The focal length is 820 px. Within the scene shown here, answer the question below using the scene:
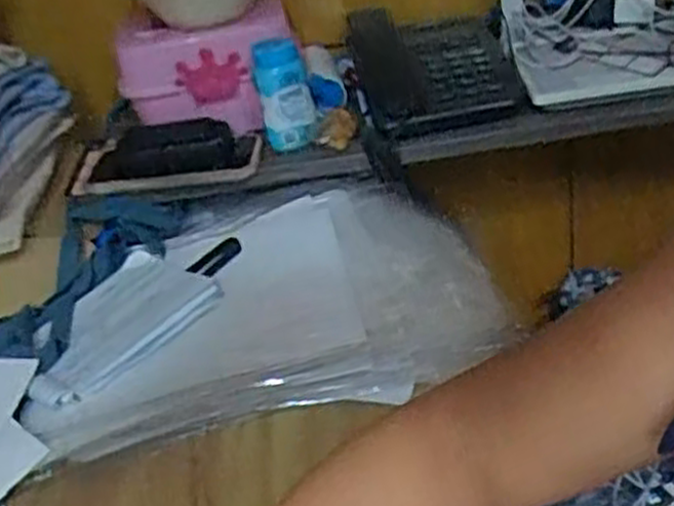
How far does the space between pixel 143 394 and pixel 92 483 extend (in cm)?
7.2

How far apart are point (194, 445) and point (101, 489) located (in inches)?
2.52

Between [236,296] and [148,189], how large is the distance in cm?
16.5

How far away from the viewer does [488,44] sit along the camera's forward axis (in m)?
0.855

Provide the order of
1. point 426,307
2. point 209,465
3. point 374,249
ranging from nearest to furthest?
point 209,465, point 426,307, point 374,249

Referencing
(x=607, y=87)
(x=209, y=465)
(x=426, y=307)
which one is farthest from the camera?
(x=607, y=87)

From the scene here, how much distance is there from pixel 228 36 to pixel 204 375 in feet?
1.191

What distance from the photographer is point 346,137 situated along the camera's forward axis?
0.802m

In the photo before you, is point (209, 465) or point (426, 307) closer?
point (209, 465)

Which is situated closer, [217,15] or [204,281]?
[204,281]

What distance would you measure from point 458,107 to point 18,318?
0.430m

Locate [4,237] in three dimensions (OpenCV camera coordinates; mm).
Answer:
(-269, -12, 718)

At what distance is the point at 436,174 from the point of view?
0.791 m

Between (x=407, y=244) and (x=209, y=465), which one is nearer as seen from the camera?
(x=209, y=465)

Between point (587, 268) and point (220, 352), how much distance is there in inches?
25.29

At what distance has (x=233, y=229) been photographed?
0.771 metres

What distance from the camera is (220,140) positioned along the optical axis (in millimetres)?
828

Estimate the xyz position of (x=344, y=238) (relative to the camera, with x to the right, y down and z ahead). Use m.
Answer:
(0.007, -0.012, 0.730)

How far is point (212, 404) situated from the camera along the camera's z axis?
23.24 inches

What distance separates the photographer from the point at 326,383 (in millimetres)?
590

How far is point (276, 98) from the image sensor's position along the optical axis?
79.1 centimetres

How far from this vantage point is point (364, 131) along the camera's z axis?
81.3 centimetres

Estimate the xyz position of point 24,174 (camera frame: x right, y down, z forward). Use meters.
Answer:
(-0.283, -0.070, 0.802)
